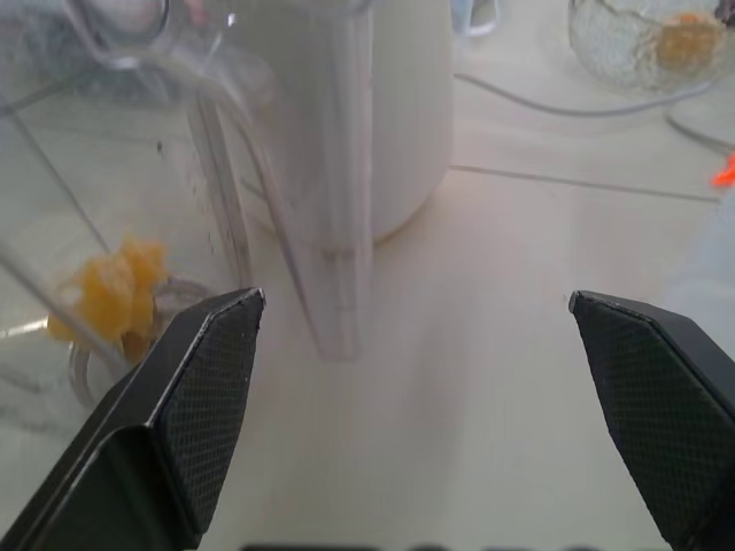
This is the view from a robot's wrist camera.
[request] Estimate how far from the lens pixel x=610, y=414 is.
[A] 5.7 inches
[B] 3.4 inches
[C] 2.0 inches
[D] 9.7 inches
[reply] B
[request] What is the distance between the camera and pixel x=679, y=131?
[A] 13.3 inches
[B] 52.1 inches
[C] 102.9 inches
[D] 26.3 inches
[reply] A
[request] I'd like the distance from the camera to pixel x=192, y=514.
[A] 5.3 inches
[B] 2.5 inches
[reply] B
[request] I'm trying to figure out if pixel x=207, y=305 or pixel x=623, y=66 is closer to the camera. Which?
[A] pixel x=623, y=66
[B] pixel x=207, y=305
[reply] B
